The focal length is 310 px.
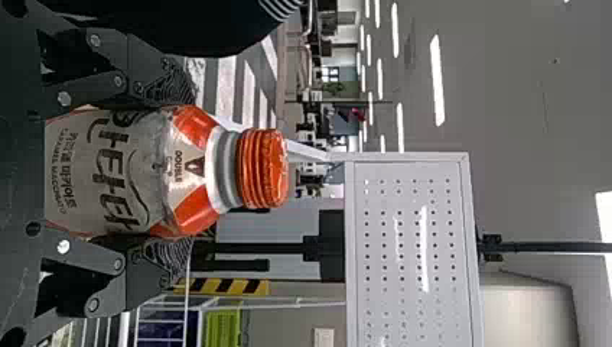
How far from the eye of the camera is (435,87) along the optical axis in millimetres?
4147

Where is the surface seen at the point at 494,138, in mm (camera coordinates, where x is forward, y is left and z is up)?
(2792, -1692, 307)

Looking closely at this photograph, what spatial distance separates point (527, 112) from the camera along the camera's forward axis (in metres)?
2.394

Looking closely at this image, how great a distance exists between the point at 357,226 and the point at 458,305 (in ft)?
0.598

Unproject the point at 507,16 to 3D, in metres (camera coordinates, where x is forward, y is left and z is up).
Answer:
(2.694, -1.752, 1.354)

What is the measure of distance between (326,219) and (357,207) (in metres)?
1.016

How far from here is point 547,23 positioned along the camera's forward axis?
2236 mm

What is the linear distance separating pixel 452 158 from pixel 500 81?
2.842 meters

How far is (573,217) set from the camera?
194.8cm

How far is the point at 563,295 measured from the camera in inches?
75.26

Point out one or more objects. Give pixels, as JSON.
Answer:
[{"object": "pale label", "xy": [97, 169]}]

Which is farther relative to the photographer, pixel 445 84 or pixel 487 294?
pixel 445 84

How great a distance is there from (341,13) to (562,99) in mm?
7886

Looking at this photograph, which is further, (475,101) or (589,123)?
(475,101)

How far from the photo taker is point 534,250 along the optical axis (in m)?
1.273

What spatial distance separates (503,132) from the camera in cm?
267.6

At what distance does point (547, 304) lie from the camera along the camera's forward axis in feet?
6.276
